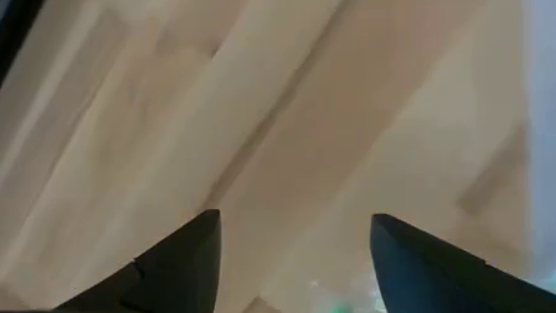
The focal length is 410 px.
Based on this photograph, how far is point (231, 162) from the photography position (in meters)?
0.201

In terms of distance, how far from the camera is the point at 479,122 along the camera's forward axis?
0.180 m

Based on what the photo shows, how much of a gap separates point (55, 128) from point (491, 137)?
0.218 meters

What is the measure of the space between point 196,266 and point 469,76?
5.91 inches

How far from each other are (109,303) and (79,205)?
0.181 m

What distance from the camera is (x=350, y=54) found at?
186mm

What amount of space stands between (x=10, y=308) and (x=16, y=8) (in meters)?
0.174

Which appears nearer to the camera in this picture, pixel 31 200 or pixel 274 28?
pixel 274 28

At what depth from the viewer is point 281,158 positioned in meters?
0.197

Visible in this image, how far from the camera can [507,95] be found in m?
0.176

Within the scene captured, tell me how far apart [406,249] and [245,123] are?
0.409 ft

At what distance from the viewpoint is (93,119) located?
0.211 metres

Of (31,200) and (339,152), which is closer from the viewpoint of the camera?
(339,152)

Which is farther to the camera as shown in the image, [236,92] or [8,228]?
[8,228]

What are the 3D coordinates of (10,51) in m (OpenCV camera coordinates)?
(-0.145, -0.056, 0.211)

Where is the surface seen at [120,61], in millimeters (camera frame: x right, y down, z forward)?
(-81, -49, 205)

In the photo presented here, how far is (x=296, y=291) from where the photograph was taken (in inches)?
7.99

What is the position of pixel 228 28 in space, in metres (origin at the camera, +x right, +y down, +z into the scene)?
(-0.024, -0.061, 0.193)

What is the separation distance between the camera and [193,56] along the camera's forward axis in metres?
0.198

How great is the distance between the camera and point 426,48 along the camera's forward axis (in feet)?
0.590

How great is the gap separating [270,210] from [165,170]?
0.058 m
